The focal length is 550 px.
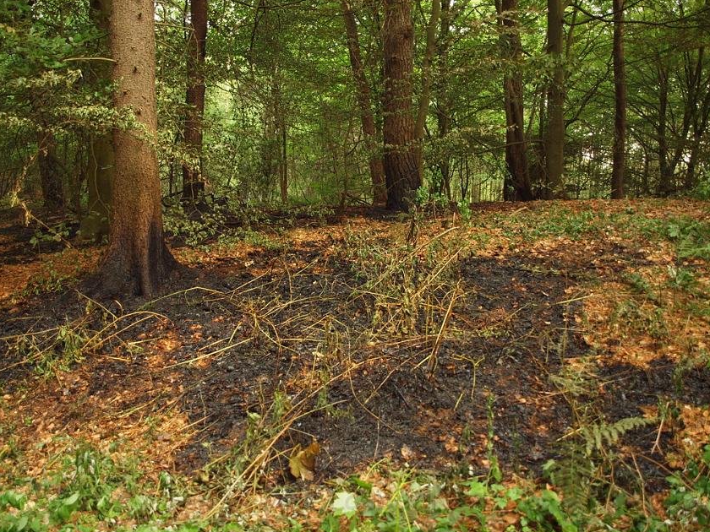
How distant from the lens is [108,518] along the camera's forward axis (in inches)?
115

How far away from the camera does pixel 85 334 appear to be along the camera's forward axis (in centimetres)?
488

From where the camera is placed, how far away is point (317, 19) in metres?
10.1

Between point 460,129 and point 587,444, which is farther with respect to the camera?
point 460,129

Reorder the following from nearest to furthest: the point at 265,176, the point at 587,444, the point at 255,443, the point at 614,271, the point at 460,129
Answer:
the point at 587,444 → the point at 255,443 → the point at 614,271 → the point at 460,129 → the point at 265,176

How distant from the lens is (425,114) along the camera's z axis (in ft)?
29.2

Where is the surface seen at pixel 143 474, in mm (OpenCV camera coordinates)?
(-1318, 1297, 3391)

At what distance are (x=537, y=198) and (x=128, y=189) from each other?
845 cm

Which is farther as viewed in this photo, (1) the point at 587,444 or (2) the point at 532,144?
(2) the point at 532,144

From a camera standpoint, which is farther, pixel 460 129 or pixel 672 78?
pixel 672 78

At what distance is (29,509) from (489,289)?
12.9ft

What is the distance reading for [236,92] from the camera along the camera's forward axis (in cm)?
816

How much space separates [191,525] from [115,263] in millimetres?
3513

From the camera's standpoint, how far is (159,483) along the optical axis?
3.22 metres

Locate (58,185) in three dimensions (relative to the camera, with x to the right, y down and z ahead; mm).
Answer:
(-6828, -1860, 12561)

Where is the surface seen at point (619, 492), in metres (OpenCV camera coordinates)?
(1.36, 1.17, 2.80)

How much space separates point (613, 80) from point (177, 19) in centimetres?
996

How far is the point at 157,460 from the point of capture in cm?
354

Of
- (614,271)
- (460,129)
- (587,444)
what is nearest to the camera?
(587,444)

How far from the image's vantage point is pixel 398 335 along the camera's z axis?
14.5 feet

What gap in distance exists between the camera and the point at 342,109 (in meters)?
10.9

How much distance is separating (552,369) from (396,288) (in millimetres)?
1553

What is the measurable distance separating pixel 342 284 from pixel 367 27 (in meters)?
7.25
